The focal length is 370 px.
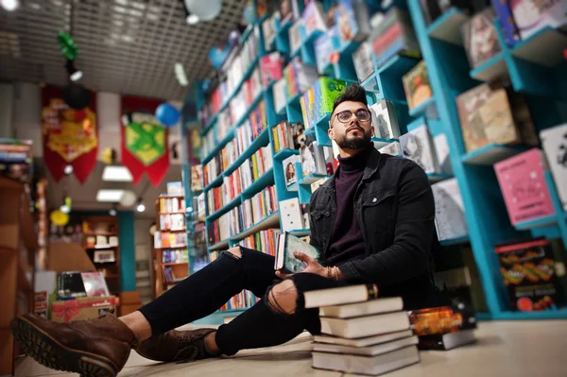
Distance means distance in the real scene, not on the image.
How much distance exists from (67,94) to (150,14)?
1516 millimetres

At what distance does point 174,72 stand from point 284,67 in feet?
8.24

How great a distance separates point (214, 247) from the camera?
2977mm

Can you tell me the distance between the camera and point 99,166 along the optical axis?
15.1 feet

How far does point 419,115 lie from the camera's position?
149cm

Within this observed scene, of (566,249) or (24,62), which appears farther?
(24,62)

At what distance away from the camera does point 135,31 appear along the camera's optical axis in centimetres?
402

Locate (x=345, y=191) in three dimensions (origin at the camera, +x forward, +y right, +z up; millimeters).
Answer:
(1396, 232, -11)

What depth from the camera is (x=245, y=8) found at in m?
3.57

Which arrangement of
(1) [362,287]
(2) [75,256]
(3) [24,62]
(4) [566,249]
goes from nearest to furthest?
1. (1) [362,287]
2. (4) [566,249]
3. (2) [75,256]
4. (3) [24,62]

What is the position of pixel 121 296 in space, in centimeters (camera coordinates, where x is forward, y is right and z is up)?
(274, -119, -79)

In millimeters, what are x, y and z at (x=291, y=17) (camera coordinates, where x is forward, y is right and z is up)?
(2641, 57, 1213)

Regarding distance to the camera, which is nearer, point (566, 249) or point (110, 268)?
point (566, 249)

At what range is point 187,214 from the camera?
9.31 ft

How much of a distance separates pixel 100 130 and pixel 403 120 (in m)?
4.07

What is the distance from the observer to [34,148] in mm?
4336

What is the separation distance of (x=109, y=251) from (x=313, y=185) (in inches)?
84.0

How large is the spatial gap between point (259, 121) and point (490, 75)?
71.1 inches

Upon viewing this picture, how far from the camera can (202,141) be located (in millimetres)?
4012

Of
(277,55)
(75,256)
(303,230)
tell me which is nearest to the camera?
(303,230)

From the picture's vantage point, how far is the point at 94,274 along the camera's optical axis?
3.05 m

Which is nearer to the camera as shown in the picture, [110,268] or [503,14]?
[503,14]

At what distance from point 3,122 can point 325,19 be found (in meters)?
4.13
